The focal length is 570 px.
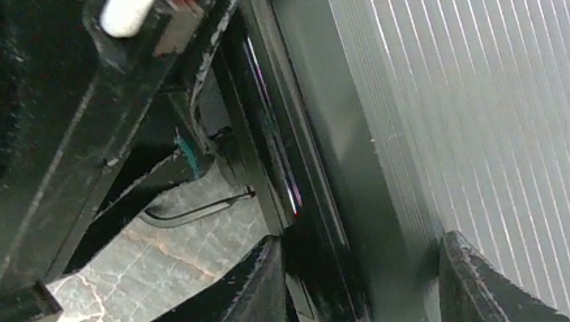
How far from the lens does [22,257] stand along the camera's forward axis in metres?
0.122

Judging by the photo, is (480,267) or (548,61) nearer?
(480,267)

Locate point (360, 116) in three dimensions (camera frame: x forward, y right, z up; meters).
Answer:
(0.137, 0.019, 0.011)

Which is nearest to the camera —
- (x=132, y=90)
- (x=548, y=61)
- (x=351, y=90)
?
(x=132, y=90)

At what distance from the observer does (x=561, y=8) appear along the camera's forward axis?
0.527 ft

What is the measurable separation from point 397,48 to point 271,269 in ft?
0.217

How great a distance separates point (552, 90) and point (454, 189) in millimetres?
46

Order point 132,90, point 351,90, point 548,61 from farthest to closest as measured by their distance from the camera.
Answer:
point 548,61 > point 351,90 > point 132,90

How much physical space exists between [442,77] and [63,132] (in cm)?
9.3

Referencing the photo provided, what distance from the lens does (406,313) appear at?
0.143 m

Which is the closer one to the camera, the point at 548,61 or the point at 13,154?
the point at 13,154

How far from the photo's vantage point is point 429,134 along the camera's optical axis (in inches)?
5.71

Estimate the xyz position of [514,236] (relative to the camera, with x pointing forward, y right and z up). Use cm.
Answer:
(15.3, 6.6, -2.2)

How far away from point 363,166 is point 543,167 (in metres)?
0.059

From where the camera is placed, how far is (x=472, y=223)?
0.149m

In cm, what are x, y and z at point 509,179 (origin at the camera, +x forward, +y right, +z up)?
(15.3, 6.4, -0.5)

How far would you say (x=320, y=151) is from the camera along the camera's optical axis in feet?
0.467

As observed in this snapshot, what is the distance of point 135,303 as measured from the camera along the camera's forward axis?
22.2cm

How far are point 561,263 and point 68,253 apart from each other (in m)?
0.134

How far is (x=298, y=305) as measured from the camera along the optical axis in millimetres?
152

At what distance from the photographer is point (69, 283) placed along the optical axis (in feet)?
0.710

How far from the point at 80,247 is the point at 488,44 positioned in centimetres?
12.6

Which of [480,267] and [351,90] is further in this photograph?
[351,90]
